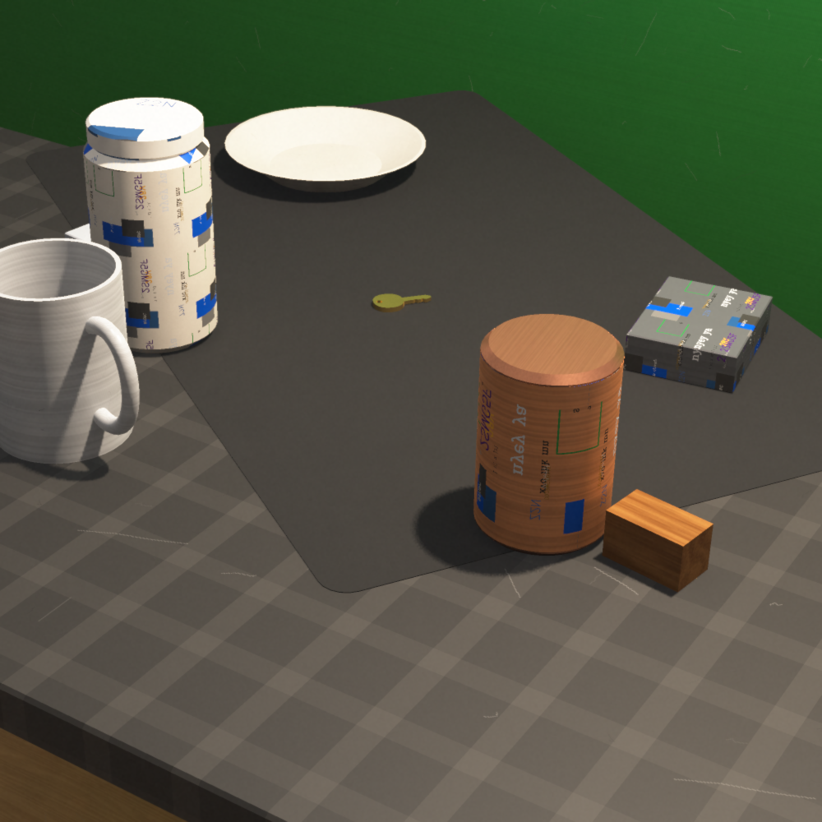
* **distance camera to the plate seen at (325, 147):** 139.0 cm.
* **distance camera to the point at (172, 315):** 107.6 cm.
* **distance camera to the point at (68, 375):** 95.2 cm.
